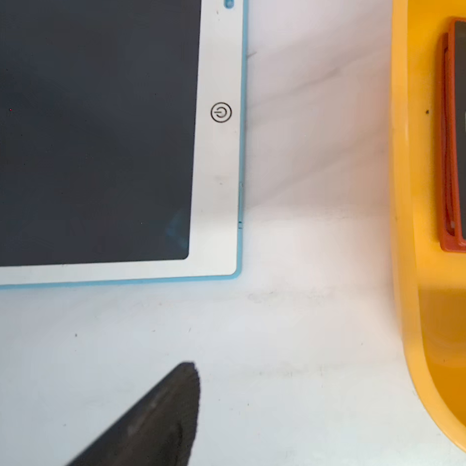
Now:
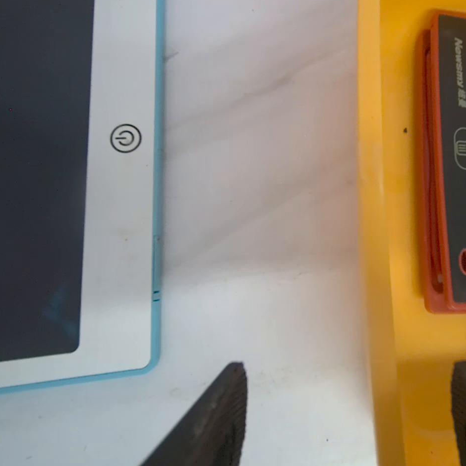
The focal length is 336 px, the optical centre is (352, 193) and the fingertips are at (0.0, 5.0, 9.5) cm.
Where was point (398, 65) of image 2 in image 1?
[421, 61]
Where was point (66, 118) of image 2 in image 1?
[181, 97]
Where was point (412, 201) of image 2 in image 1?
[432, 167]
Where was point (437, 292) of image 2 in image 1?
[450, 235]
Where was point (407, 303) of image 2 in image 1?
[426, 245]
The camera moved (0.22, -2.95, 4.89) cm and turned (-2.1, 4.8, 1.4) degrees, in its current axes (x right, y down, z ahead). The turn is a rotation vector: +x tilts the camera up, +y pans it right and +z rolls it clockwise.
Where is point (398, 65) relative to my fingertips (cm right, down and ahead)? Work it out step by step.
Match in image 1: (421, 61)
Lens distortion: small, but non-square pixels can throw off triangulation
Depth ≈ 18.7 cm
Right of the camera ≈ 2.6 cm
Down from the camera ≈ -6.6 cm
Offset = (right, down, depth) - fingertips = (2.6, -6.6, 18.7) - (0.0, 5.0, 9.5) = (2.6, -11.6, 9.2) cm
Between the fingers? no
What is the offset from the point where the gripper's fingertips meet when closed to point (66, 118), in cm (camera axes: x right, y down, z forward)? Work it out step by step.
Match in image 1: (181, 97)
Lens distortion: small
Corrected for the turn = (181, 97) rotated by (2.1, -4.8, -1.4) degrees = (139, 83)
Disparity in x = 139 - 66 = 73 px
Pixels from centre = 139 - 352 = -213 px
Depth = (focal length × move right - pixels from centre × move ahead) / disparity = (336 × 0.22 - (-213) × 4.89) / 73 = (73.92 - (-1041.57)) / 73 = 1115.49 / 73 = 15.3 cm
Right of the camera ≈ -13.1 cm
Down from the camera ≈ -3.2 cm
Offset = (right, down, depth) - fingertips = (-13.1, -3.2, 15.3) - (0.0, 5.0, 9.5) = (-13.1, -8.2, 5.8) cm
Between the fingers? no
